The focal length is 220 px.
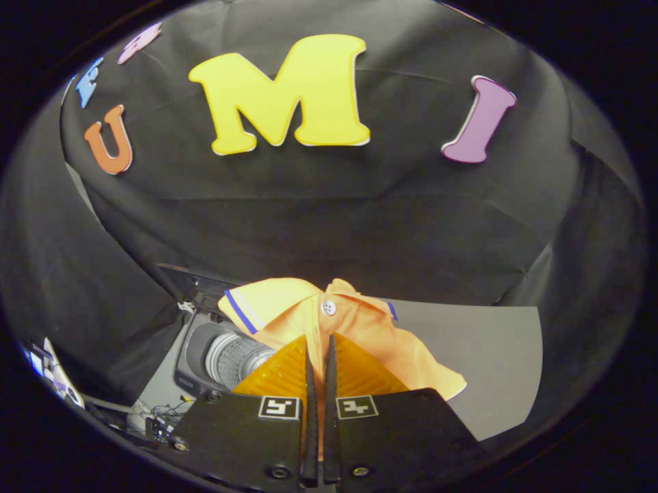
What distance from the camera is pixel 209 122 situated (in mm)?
367

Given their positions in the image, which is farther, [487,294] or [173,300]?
[173,300]

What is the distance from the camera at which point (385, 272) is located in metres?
0.756

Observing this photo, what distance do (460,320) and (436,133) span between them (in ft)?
2.143

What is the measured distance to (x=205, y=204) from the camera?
600 millimetres

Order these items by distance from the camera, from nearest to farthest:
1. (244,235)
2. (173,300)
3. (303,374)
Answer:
(303,374) → (244,235) → (173,300)

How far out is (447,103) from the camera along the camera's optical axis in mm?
297

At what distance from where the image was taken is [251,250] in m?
0.755

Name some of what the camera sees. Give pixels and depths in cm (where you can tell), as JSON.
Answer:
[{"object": "orange polo shirt", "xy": [359, 329]}, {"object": "ribbed silver drum", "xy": [232, 357], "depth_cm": 53.2}, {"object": "small grey toy washing machine", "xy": [201, 357], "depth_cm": 46.1}]

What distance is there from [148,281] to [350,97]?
1276 millimetres

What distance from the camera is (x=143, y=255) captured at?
82.2cm

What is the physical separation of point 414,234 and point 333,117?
1.413 feet

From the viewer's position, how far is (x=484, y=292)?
723 mm

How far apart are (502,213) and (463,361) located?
1.705 ft

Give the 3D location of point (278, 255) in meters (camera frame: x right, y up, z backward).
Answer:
(-0.174, -0.034, -0.752)

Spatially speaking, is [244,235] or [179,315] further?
[179,315]

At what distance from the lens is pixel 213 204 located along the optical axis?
600 millimetres

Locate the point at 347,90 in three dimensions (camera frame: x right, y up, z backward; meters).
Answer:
(0.036, 0.335, -0.307)
